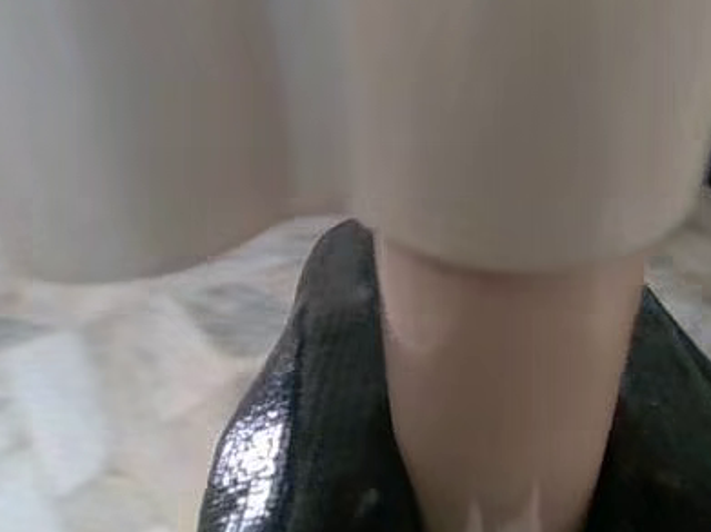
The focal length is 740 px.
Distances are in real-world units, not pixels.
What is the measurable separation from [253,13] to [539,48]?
0.03 metres

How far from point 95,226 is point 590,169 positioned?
5.2 centimetres

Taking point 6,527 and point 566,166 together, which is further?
point 6,527

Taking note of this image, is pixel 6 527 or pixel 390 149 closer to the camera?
pixel 390 149

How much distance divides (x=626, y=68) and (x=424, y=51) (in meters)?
0.02

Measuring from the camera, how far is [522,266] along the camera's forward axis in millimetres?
76

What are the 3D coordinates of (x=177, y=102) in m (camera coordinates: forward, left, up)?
(0.075, 0.018, 0.016)

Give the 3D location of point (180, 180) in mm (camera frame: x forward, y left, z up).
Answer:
(78, 18, 9)

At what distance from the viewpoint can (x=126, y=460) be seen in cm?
101.7

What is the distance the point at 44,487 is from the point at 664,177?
106.3 centimetres

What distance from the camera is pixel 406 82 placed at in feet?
0.23

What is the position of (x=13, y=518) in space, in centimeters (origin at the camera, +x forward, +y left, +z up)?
(95.4, 43.9, -32.6)

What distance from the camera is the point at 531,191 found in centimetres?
7.1

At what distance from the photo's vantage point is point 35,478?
3.281 ft

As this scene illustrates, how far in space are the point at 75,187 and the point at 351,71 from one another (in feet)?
0.10

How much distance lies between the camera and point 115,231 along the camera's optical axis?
0.263 ft

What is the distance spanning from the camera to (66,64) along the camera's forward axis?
0.233 ft

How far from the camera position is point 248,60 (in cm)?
7.5

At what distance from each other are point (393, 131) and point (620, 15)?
2.3cm

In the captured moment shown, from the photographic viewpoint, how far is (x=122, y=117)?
0.243 ft

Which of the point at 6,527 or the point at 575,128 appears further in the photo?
the point at 6,527
